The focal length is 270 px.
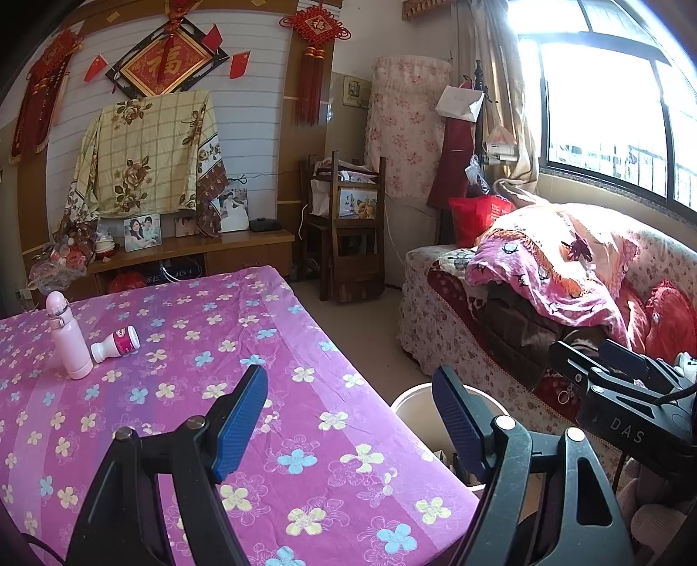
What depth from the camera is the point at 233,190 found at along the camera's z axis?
153.2 centimetres

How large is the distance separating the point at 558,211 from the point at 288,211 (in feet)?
5.329

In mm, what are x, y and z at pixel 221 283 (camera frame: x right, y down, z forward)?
(-372, -46, 727)

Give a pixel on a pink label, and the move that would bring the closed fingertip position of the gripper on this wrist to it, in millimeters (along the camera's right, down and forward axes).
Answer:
[120, 343], offset (-428, 49, 233)

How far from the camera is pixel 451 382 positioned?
0.097 metres

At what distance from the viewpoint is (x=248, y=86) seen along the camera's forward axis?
1242 mm

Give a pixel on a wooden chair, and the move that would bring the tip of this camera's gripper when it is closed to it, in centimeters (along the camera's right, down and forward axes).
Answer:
[348,227], offset (0.6, -45.8, 140.4)

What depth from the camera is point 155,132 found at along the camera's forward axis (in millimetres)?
1005

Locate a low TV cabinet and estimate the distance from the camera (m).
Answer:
(196,252), 1.294 m

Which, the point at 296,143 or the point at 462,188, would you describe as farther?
the point at 296,143

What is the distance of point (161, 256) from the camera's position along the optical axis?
1171 mm

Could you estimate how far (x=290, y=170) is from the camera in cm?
166.1

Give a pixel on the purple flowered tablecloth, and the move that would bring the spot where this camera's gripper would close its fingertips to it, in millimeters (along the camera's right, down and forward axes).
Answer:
(183,392), offset (-255, 109, 210)

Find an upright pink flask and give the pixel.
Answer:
(67, 337)

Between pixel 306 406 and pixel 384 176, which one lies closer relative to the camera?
pixel 306 406

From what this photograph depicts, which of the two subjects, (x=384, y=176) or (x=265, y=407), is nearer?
(x=265, y=407)

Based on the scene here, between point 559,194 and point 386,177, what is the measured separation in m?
1.129

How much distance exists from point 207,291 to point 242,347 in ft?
1.011

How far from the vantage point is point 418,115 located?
1398mm

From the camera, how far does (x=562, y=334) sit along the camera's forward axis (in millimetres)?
554

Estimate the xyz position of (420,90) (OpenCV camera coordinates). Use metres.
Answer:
(0.473, -1.365, 1.306)

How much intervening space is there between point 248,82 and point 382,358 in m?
1.861
